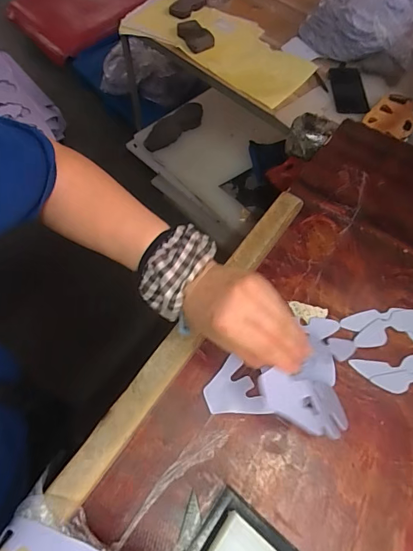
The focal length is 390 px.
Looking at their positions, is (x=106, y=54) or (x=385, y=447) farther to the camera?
(x=106, y=54)

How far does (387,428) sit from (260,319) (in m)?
0.210

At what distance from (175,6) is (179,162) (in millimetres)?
485

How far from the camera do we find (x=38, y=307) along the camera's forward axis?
1.428m

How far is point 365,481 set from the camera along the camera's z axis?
429 mm

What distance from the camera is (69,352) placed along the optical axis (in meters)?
1.403

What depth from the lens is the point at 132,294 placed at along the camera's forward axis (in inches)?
58.34

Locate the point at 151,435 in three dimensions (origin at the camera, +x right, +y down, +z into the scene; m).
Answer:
(-0.058, 0.162, 0.439)

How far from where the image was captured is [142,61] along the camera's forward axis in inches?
58.84

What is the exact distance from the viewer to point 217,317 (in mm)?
331

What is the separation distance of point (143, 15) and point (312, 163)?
0.817 meters

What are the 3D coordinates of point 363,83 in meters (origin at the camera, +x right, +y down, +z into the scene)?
(0.390, -0.480, 0.922)

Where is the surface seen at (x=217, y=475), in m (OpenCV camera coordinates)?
(0.009, 0.192, 0.428)

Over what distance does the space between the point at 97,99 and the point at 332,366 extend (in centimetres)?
163.6

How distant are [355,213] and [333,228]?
41 millimetres

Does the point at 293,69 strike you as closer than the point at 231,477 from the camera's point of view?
No

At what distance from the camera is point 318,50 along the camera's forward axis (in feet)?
3.207

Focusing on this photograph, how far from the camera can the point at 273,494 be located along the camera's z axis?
42.5cm

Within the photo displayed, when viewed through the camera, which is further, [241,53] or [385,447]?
[241,53]

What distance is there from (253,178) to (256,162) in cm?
6.6

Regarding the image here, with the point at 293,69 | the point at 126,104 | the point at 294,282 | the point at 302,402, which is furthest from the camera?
the point at 126,104

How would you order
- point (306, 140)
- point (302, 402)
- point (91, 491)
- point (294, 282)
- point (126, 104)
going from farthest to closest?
point (126, 104) > point (306, 140) > point (294, 282) > point (91, 491) > point (302, 402)

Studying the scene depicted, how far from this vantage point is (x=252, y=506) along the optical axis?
419 mm
